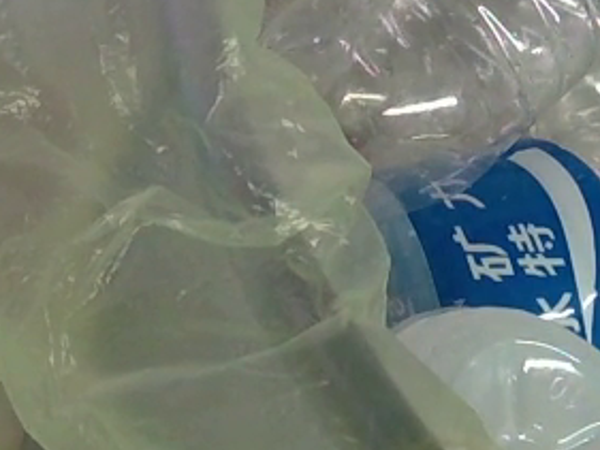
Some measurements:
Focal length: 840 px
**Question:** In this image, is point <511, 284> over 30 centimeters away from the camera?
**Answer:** no

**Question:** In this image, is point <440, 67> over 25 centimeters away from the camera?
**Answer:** no

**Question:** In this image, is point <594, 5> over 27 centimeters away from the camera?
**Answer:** no

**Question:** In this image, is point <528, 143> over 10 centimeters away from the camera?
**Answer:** yes

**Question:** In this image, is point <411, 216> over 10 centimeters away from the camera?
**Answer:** yes

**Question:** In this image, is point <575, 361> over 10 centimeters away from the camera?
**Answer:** yes

